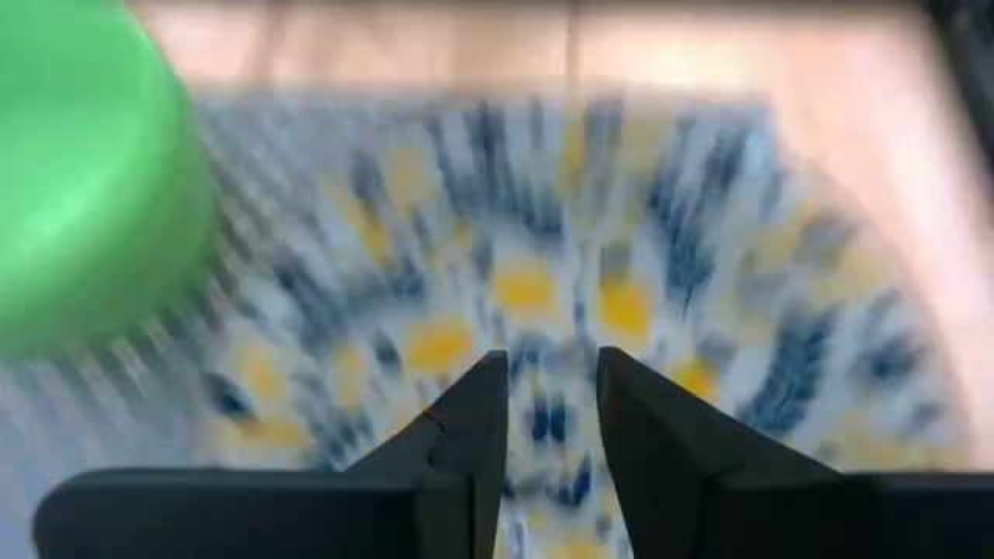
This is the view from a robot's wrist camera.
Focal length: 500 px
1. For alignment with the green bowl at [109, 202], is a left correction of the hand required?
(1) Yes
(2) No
1
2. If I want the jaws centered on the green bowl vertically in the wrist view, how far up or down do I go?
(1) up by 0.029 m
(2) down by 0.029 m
1
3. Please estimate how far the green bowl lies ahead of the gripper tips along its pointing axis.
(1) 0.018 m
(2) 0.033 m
2
